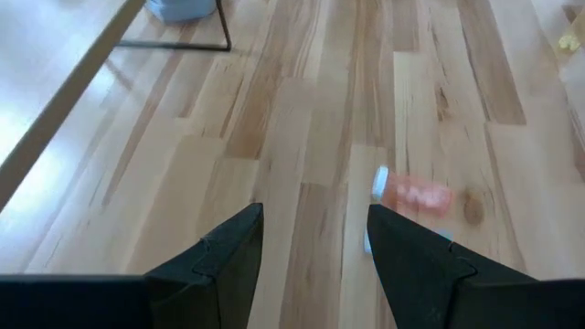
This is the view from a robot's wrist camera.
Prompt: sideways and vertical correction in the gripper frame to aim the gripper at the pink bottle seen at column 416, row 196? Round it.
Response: 0.10 m right, 0.06 m down

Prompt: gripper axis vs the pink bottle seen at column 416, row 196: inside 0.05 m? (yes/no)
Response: no

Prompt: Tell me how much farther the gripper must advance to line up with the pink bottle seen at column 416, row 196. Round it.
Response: 0.14 m

